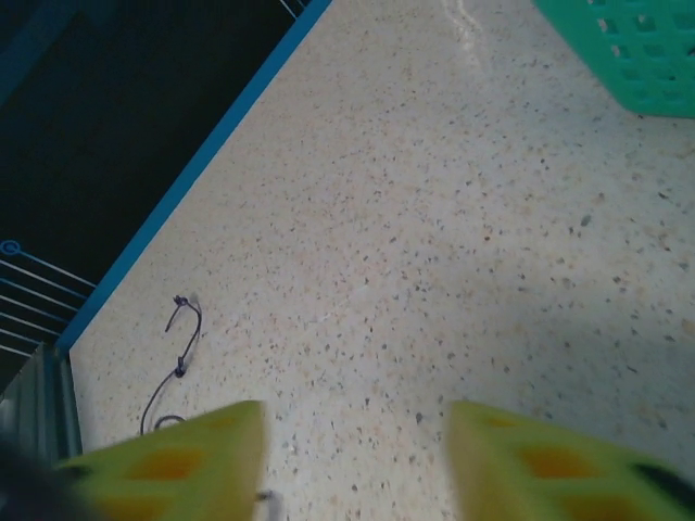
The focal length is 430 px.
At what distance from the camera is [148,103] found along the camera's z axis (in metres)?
0.489

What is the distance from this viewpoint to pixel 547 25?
0.241m

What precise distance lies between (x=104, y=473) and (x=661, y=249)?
0.571ft

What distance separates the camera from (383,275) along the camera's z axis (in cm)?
22.4

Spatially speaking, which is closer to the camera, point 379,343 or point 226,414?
point 226,414

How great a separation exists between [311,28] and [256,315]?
393mm

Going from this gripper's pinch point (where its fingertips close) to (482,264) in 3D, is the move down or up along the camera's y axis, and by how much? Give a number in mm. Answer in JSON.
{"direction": "up", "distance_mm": 35}

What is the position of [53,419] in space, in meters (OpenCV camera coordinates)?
(-0.270, 0.142, 0.385)

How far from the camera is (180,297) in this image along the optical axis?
1.104ft

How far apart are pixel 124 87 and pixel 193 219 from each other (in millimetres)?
194

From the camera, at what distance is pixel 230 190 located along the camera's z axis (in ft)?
1.292

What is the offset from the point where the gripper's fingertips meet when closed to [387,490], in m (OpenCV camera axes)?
(0.014, 0.054, 0.073)

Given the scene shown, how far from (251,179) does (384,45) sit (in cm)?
16.0

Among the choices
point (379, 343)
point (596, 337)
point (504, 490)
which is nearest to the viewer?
point (504, 490)

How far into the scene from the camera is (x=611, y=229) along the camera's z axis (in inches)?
6.41

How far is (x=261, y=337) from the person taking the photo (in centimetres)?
26.0

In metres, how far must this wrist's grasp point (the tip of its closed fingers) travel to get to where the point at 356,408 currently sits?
0.105

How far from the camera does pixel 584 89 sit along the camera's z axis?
0.665 feet

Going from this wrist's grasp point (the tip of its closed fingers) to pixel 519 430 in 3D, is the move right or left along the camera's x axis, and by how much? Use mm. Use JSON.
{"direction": "right", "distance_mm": 29}

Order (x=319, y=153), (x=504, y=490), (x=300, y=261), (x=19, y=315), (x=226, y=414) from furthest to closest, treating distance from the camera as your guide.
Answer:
(x=19, y=315) → (x=319, y=153) → (x=300, y=261) → (x=226, y=414) → (x=504, y=490)

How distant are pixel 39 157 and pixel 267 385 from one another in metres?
0.400

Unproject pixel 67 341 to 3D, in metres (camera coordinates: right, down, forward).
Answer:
(-0.339, 0.092, 0.507)

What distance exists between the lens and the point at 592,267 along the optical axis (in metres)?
0.160

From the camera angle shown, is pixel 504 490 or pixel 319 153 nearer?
pixel 504 490

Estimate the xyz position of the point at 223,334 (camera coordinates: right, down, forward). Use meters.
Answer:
(-0.085, 0.047, 0.287)

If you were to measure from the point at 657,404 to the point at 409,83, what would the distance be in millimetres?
247

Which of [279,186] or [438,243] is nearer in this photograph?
[438,243]
